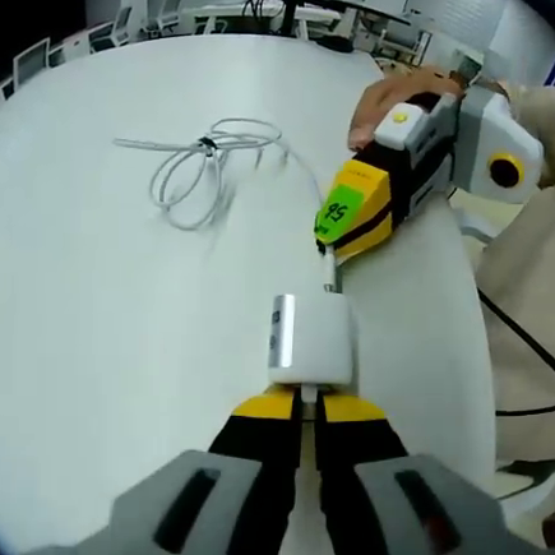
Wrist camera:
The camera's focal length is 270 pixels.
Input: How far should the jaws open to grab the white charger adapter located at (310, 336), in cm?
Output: 3.4 cm
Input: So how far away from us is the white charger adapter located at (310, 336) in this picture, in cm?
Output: 10.5 cm
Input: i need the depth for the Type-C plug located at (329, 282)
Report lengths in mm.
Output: 138 mm
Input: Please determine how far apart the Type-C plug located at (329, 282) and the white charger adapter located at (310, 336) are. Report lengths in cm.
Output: 3.9 cm
